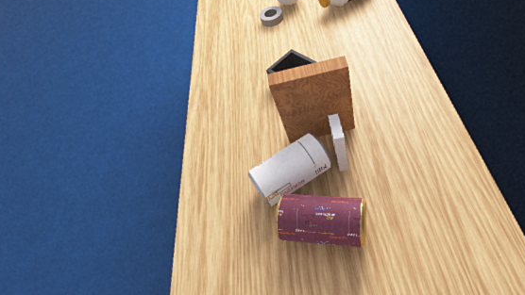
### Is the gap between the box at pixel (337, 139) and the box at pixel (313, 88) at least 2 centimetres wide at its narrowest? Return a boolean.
True

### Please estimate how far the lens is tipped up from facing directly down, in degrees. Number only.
38

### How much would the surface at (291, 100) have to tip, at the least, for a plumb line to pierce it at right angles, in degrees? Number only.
90

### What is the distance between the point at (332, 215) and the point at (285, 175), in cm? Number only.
10

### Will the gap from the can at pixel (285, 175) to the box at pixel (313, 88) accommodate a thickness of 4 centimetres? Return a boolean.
False

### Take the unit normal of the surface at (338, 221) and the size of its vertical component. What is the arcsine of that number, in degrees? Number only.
68

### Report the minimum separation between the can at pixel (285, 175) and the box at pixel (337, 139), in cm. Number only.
1

